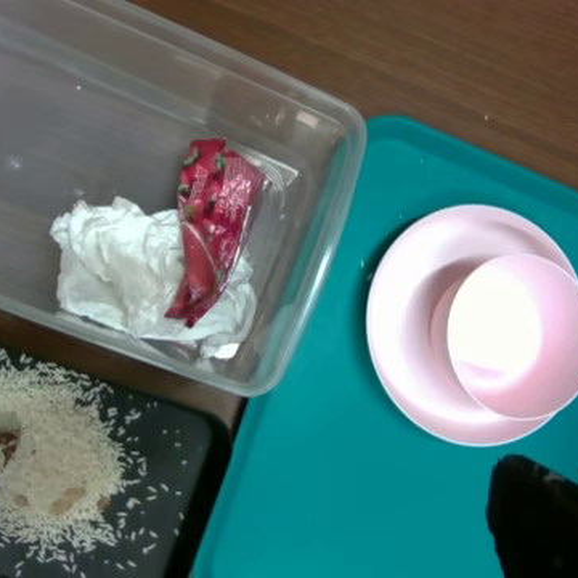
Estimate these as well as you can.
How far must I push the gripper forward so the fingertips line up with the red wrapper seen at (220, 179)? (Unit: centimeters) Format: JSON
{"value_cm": 29}
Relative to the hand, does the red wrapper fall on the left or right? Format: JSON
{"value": "left"}
